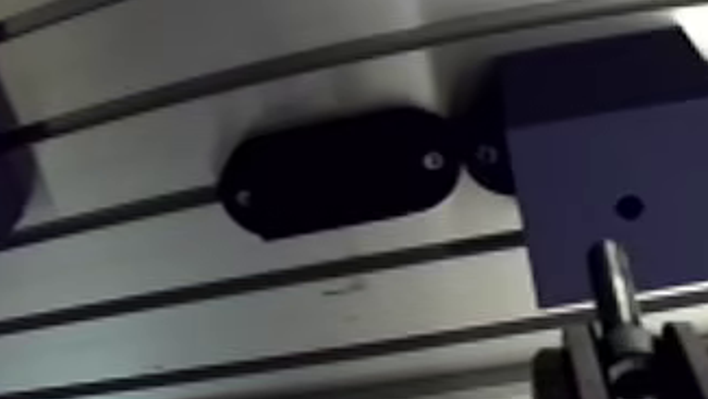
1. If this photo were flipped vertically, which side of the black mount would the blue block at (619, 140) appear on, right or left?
right
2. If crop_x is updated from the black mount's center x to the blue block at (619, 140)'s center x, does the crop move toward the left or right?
right
